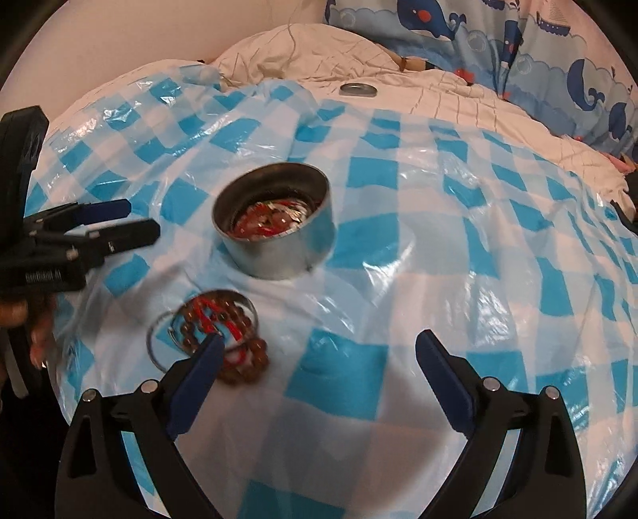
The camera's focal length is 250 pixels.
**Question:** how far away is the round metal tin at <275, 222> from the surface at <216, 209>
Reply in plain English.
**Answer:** The round metal tin at <275, 222> lies at a distance from the surface at <216, 209> of about 0.052m.

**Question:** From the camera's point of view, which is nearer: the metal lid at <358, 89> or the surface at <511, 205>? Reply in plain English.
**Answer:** For the metal lid at <358, 89> versus the surface at <511, 205>, closer to the camera is the surface at <511, 205>.

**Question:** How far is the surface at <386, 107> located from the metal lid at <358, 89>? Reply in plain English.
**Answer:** The distance of the surface at <386, 107> from the metal lid at <358, 89> is about 0.154m.

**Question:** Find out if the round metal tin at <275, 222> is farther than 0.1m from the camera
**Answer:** Yes.

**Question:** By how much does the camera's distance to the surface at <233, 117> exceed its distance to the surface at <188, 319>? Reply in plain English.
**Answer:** The depth gap between the surface at <188, 319> and the farther surface at <233, 117> is 0.131m.

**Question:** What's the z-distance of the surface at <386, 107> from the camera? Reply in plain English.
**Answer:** The surface at <386, 107> has a depth from the camera of 0.458m.

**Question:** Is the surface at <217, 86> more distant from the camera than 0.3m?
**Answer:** Yes.

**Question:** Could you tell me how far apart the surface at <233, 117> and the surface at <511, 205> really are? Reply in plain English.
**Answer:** From the surface at <233, 117> to the surface at <511, 205> it is 0.396m.

